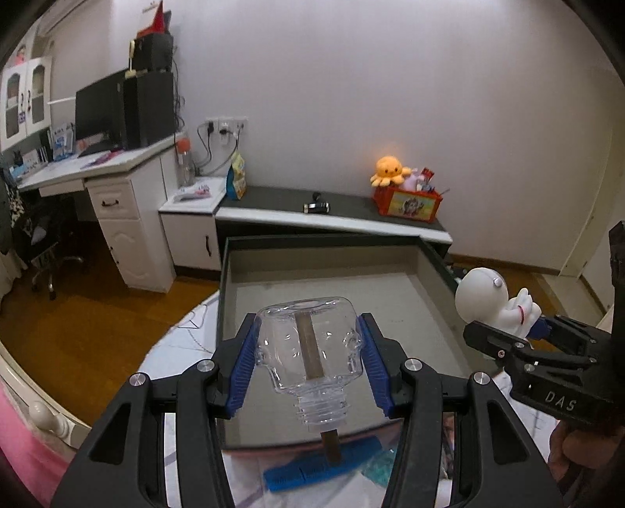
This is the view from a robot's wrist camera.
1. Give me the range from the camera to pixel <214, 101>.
approx. 0.993 m
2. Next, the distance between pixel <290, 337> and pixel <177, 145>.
approx. 1.263 m
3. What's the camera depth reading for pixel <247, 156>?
approx. 1.193 m
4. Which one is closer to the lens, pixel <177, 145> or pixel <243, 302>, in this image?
pixel <243, 302>
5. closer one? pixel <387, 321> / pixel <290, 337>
pixel <290, 337>
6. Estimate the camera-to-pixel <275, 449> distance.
approx. 0.122 m
